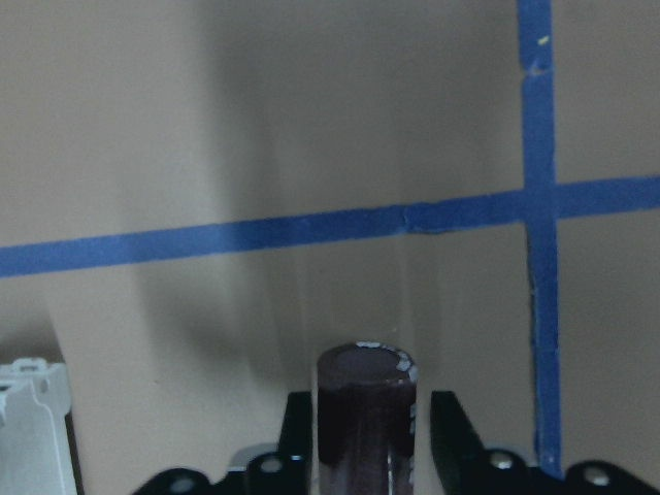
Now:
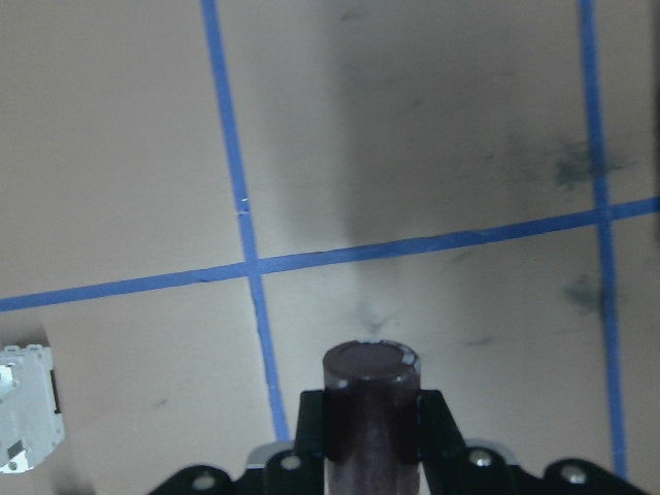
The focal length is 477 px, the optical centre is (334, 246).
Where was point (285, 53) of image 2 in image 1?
out of view
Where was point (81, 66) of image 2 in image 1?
out of view
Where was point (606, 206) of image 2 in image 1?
out of view
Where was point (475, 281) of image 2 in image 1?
out of view
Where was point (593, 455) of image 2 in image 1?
out of view
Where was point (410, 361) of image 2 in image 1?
moved
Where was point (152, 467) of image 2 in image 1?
out of view
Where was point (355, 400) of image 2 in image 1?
moved
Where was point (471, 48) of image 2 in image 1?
out of view
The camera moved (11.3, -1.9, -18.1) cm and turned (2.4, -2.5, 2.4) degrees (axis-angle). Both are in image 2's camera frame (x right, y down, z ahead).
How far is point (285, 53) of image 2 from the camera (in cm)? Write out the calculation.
Match in image 1: out of view, so can't triangulate
Estimated depth ≈ 31.0 cm
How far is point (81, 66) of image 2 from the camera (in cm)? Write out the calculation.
Match in image 1: out of view, so can't triangulate
Estimated depth ≈ 31.7 cm
